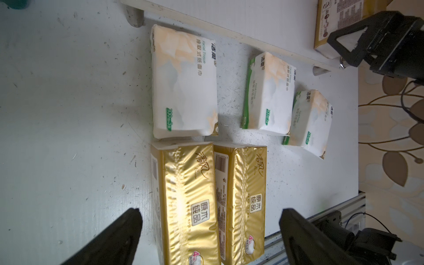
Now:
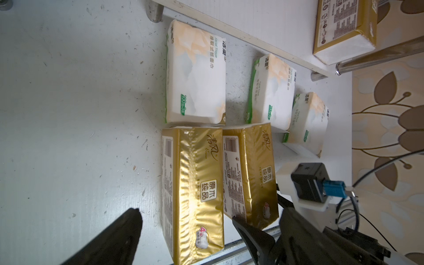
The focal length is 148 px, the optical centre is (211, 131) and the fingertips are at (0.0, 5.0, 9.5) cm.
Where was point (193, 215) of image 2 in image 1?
[185, 241]
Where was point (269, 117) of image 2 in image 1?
[267, 122]
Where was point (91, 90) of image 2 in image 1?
[69, 109]
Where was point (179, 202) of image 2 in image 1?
[168, 228]
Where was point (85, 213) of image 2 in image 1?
[73, 238]
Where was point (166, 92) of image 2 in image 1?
[152, 104]
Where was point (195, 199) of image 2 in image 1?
[185, 223]
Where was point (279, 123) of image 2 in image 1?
[278, 128]
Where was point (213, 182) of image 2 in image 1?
[205, 203]
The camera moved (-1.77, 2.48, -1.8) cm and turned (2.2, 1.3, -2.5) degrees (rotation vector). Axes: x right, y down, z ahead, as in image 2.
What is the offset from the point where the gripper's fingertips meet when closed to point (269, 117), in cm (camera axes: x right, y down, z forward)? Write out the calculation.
In image 1: (267, 122)
Lens distortion: small
With the camera's turn undone = (267, 122) rotated by (-2.2, -1.3, 2.5) degrees = (263, 130)
Disparity in y = 130 - 117 = 13 px
Pixels from centre = 130 - 131 = -1 px
Depth = (focal length * move down - pixels from centre * move ahead) / disparity = (148 * 2.48 - (-1) * (-1.8)) / 13 = (367.04 - 1.8) / 13 = 365.24 / 13 = 28.1 cm
Right of the camera = (x - centre x) * depth / focal length = (269 - 211) * 28.1 / 148 = 11.0 cm
Down from the camera = (y - centre y) * depth / focal length = (117 - 131) * 28.1 / 148 = -2.7 cm
Offset = (right, down, depth) - fingertips = (11.0, -2.7, 28.1) - (0.0, 5.0, 9.5) = (11.0, -7.7, 18.6) cm
Would the fingertips close on that exact spot? no
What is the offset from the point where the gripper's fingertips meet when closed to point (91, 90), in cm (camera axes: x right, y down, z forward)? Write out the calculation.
In image 1: (69, 109)
Lens distortion: small
With the camera's turn undone = (69, 109) rotated by (-2.2, -1.3, 2.5) degrees = (64, 108)
Disparity in x = 64 - 91 = -27 px
Pixels from centre = 64 - 211 = -147 px
Depth = (focal length * move right - pixels from centre * move ahead) / disparity = (148 * (-1.77) - (-147) * (-1.8)) / (-27) = (-261.96 - 264.6) / (-27) = -526.56 / (-27) = 19.5 cm
Right of the camera ≈ -15.8 cm
Down from the camera ≈ -5.1 cm
Offset = (right, down, depth) - fingertips = (-15.8, -5.1, 19.5) - (0.0, 5.0, 9.5) = (-15.8, -10.1, 10.0) cm
Would the fingertips close on that exact spot? no
